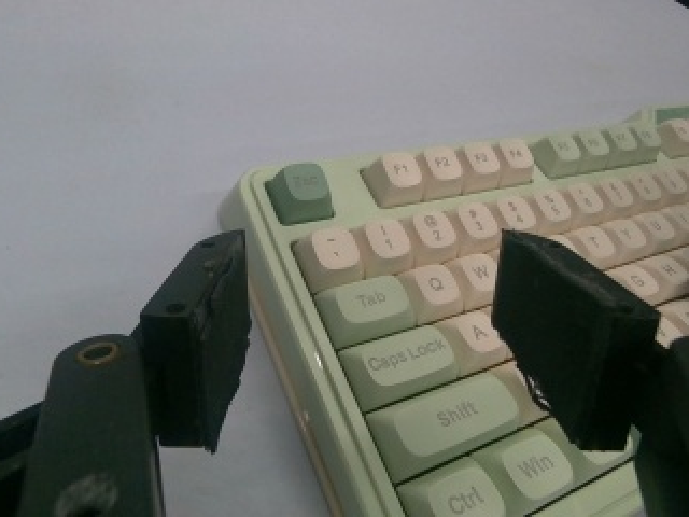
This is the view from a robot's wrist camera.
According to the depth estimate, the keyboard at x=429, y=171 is 7 in from the camera.
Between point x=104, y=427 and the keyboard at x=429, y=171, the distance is 6 in.
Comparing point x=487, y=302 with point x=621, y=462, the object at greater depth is point x=487, y=302.
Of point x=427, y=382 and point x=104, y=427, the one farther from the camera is point x=427, y=382.
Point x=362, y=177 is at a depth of 7 in.
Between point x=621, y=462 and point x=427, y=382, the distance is 2 in.
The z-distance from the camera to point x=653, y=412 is 3 in.
